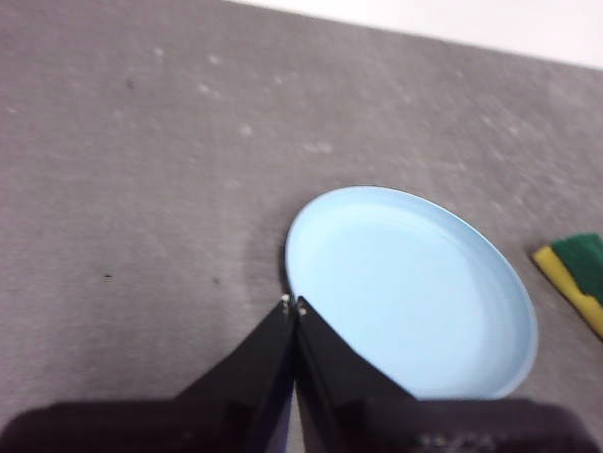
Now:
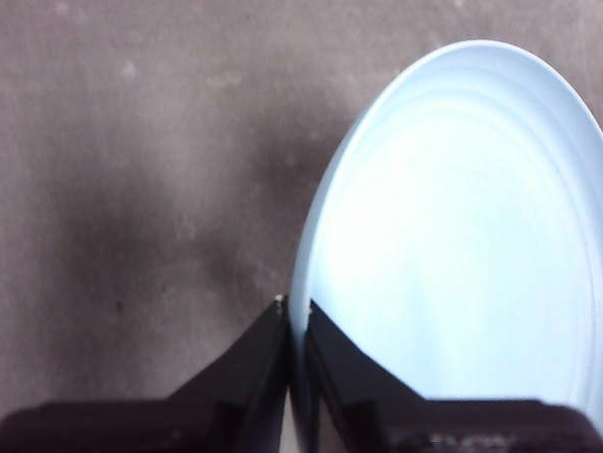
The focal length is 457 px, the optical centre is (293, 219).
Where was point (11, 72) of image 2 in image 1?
[161, 117]
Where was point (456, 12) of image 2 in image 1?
[511, 135]
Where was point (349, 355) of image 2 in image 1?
on the gripper
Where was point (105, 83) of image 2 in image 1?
[227, 135]
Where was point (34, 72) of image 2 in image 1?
[177, 120]
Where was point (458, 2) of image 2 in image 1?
[512, 129]
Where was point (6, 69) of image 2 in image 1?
[157, 115]
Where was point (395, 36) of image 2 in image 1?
[459, 143]
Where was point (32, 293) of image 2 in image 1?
[149, 258]
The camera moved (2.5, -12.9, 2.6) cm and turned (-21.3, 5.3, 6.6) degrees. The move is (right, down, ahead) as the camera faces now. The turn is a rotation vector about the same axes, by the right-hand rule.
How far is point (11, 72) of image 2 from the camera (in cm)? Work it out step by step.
Match in image 1: (161, 117)
Lens distortion: small
Without the rotation = (161, 117) rotated by (21.3, -5.3, -6.6) degrees = (62, -72)
Shift in y = -72 − 72 = -144 px
Pixels from centre = -72 − 219 = -291 px
Depth = (focal length × move down − pixels from centre × move ahead) / shift = (457 × (-12.9) − (-291) × 2.6) / (-144) = (-5895.3 − (-756.6)) / (-144) = -5138.7 / (-144) = 35.7 cm
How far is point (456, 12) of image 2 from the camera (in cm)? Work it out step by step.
Match in image 1: (511, 135)
Lens distortion: small
Without the rotation = (511, 135) rotated by (21.3, -5.3, -6.6) degrees = (469, -82)
Shift in y = -82 − 12 = -94 px
Pixels from centre = -82 − 219 = -301 px
Depth = (focal length × move down − pixels from centre × move ahead) / shift = (457 × (-12.9) − (-301) × 2.6) / (-94) = (-5895.3 − (-782.6)) / (-94) = -5112.7 / (-94) = 54.4 cm
